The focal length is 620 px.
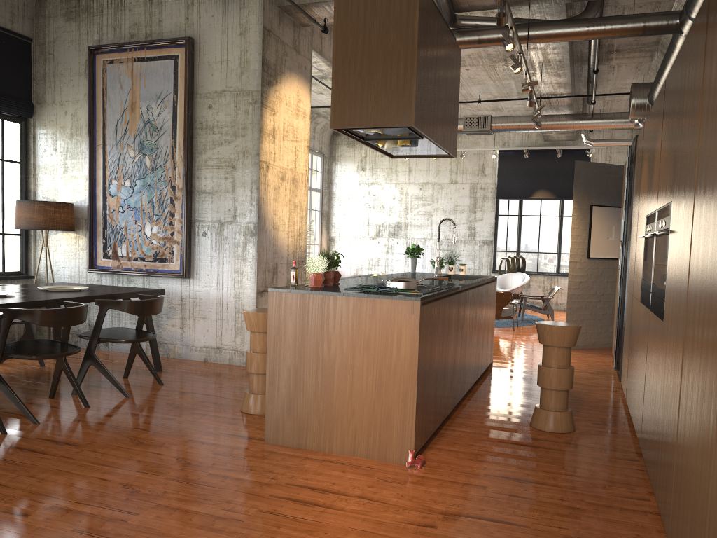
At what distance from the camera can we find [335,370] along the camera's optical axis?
15.7ft

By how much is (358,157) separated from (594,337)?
1064 centimetres

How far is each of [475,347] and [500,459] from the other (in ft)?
7.81

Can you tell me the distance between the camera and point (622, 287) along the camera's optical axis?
7.99m

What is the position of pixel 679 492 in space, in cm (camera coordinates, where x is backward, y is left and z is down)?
(-314, -163, 103)

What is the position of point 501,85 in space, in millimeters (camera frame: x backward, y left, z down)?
(-13783, -3180, -4527)

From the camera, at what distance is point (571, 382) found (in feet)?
18.5

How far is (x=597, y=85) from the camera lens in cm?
1356

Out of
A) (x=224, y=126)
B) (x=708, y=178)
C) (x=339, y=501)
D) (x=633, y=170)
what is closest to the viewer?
(x=708, y=178)

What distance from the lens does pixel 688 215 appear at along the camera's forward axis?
3377 millimetres

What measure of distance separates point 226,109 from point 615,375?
6.20 metres

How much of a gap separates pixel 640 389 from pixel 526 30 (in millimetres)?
4774

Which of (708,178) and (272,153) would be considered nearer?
(708,178)

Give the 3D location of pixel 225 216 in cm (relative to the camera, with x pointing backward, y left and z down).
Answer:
(-805, 173, -95)

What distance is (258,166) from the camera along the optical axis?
7.85m

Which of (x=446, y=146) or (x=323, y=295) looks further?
(x=446, y=146)

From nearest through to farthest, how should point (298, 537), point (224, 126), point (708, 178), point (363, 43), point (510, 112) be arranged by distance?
point (708, 178)
point (298, 537)
point (363, 43)
point (224, 126)
point (510, 112)

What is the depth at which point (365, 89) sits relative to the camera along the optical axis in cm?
464

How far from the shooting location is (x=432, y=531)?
3571 mm

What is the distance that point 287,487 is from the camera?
4.14 m

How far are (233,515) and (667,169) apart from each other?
3711mm

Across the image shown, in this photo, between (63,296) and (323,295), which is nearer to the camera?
(323,295)

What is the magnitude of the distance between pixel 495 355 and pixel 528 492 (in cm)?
545
